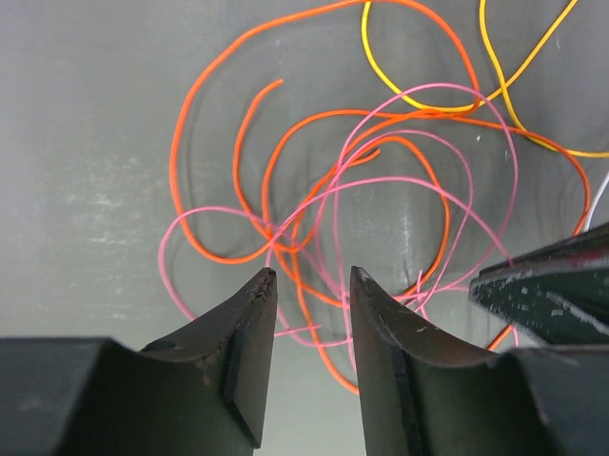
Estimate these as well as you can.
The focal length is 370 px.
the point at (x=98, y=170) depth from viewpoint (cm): 16.4
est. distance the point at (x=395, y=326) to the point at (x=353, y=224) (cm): 9.4
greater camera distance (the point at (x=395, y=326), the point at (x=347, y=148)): point at (x=347, y=148)
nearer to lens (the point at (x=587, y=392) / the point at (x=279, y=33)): point at (x=587, y=392)
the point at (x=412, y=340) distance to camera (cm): 7.6
